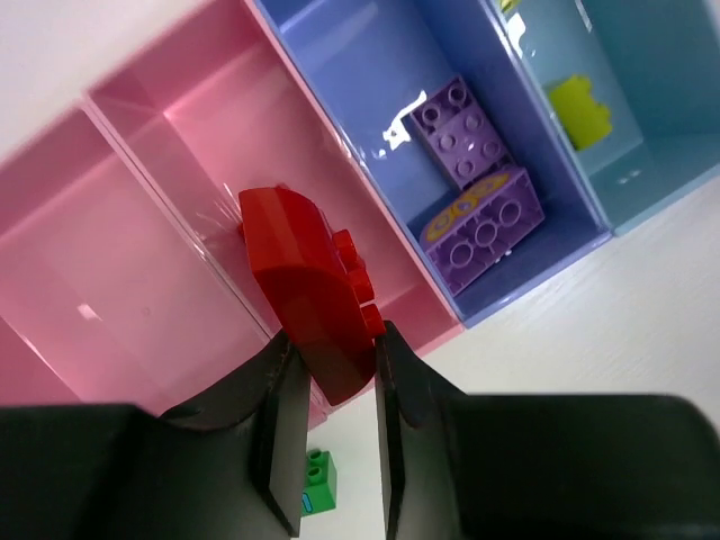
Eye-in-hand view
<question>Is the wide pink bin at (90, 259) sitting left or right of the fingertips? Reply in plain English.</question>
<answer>Horizontally, the wide pink bin at (90, 259) is offset from the gripper to the left.</answer>
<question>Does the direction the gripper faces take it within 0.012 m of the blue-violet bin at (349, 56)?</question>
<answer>nope</answer>
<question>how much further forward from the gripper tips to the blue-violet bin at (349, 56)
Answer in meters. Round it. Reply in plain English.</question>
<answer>The forward offset of the blue-violet bin at (349, 56) from the gripper's fingertips along the gripper's axis is 0.15 m.</answer>
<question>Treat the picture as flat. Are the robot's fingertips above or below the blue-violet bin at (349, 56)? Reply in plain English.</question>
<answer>The robot's fingertips appear below the blue-violet bin at (349, 56) in the picture.</answer>
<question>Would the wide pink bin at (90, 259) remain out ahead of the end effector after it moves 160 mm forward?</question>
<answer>nope</answer>
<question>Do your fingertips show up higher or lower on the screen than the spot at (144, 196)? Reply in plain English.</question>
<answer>The fingertips are lower in the picture.</answer>
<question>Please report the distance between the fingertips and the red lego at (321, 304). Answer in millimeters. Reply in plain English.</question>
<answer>The distance from the fingertips to the red lego at (321, 304) is 45 mm.</answer>
